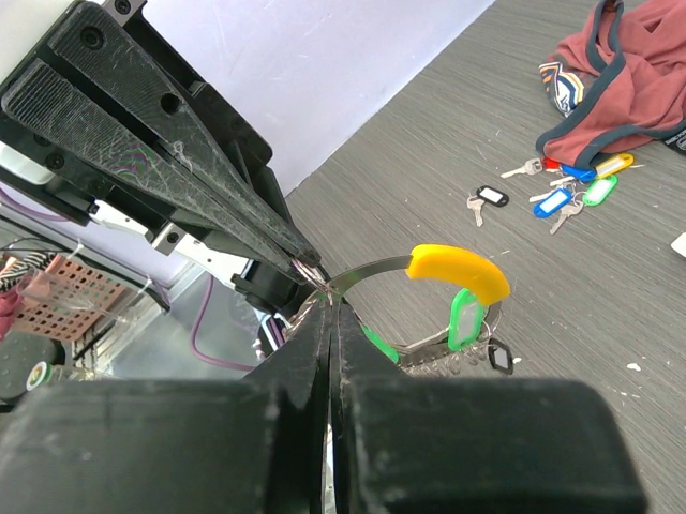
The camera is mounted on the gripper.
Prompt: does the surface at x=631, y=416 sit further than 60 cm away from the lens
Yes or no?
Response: no

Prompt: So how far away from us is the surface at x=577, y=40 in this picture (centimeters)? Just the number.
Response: 56.9

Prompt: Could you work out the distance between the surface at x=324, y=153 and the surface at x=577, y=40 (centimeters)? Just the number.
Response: 46.7

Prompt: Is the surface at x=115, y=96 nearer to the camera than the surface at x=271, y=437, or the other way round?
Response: surface at x=271, y=437

